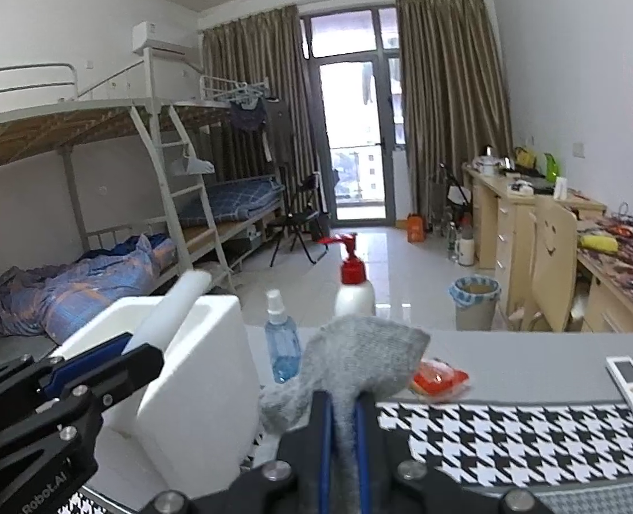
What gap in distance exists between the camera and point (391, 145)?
3.731 metres

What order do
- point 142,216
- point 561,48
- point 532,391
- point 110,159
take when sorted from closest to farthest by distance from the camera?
point 532,391 → point 561,48 → point 110,159 → point 142,216

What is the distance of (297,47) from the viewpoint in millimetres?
3458

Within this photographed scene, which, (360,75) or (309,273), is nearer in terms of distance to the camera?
(309,273)

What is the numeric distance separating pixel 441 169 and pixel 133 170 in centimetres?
297.4

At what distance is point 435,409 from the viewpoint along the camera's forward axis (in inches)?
14.22

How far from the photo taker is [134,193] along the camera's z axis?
115.63 inches

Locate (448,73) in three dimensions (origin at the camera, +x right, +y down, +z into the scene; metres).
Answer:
(1.313, -1.979, 3.146)

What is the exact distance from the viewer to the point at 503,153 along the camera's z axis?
10.602ft

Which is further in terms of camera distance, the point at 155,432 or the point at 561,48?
the point at 561,48

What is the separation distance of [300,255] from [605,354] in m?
3.031

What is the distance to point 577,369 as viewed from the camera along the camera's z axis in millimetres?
371

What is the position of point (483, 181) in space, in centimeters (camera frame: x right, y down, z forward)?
(113.2, -55.8, 220.3)

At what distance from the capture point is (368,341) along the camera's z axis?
132 millimetres

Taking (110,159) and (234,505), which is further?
(110,159)

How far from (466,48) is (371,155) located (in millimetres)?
1668

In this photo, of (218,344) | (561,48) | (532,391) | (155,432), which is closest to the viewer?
(155,432)

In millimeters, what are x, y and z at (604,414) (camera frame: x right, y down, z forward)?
(346, 175, 283)

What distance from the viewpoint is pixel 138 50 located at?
2.693m

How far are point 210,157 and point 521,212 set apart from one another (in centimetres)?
354.2

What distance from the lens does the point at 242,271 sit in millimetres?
3111

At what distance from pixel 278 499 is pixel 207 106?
282.2 cm

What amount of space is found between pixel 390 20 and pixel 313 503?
168.97 inches
